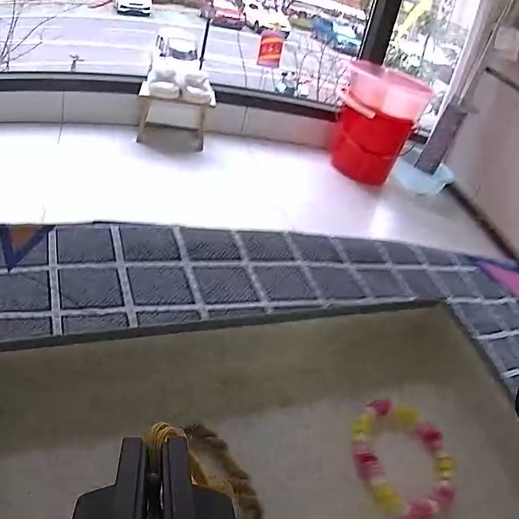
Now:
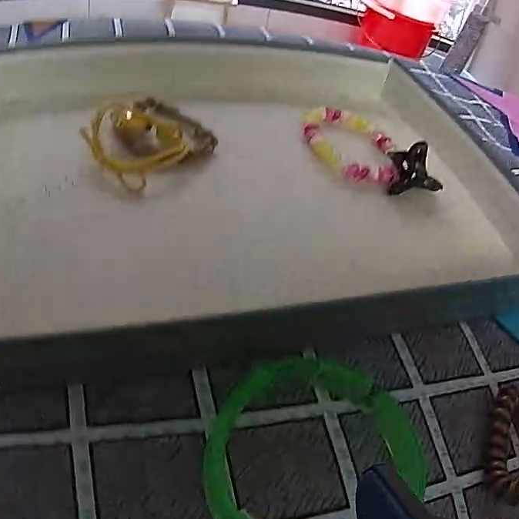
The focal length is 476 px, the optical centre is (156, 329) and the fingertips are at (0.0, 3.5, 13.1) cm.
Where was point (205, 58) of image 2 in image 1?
[234, 341]
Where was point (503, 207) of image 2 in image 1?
out of view
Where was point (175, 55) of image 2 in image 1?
[200, 341]
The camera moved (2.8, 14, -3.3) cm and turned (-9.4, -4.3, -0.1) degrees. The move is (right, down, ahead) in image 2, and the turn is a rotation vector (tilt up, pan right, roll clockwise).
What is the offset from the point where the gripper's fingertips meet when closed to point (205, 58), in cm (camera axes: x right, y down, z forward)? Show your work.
In image 1: (234, 341)
Lens distortion: too large to triangulate
Depth ≈ 26.2 cm
Right of the camera ≈ 3.1 cm
Down from the camera ≈ -17.0 cm
From the fingertips = (right, down, depth) − fingertips = (3.1, -17.0, 26.2) − (0.0, 3.5, 13.1) = (3.1, -20.5, 13.1) cm
Between the fingers? no
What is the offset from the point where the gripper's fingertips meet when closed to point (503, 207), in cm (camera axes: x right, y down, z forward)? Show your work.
In image 1: out of view, so can't triangulate
Depth ≈ 21.9 cm
Right of the camera ≈ 20.5 cm
Down from the camera ≈ -7.2 cm
From the fingertips = (right, down, depth) − fingertips = (20.5, -7.2, 21.9) − (0.0, 3.5, 13.1) = (20.5, -10.7, 8.8) cm
Between the fingers? no
